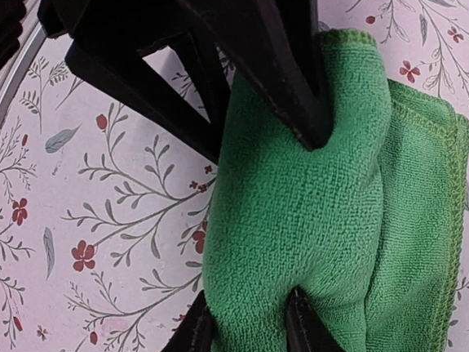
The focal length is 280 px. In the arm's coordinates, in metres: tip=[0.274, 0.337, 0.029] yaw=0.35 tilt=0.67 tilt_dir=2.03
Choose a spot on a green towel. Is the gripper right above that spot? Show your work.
Green towel: pixel (313, 220)
Going straight down, the gripper lands at: (250, 299)
Gap right in the image ≈ 0.020 m
Gap up in the image ≈ 0.029 m
Image right, in the arm's axes = (cos(yaw), sin(yaw)) = (cos(0.35), sin(0.35)) = (0.939, 0.343)
Image up, in the arm's axes = (-sin(yaw), cos(yaw)) = (-0.343, 0.939)
Move = gap right × image right + gap up × image up = 0.020 × (0.939, 0.343) + 0.029 × (-0.343, 0.939) = (0.009, 0.034) m
New position = tip + move = (0.274, 0.337) + (0.009, 0.034) = (0.283, 0.371) m
Distance to move = √(0.009² + 0.034²) = 0.035 m
Lined up (within 0.02 m)? 0.035 ≥ 0.02, so no
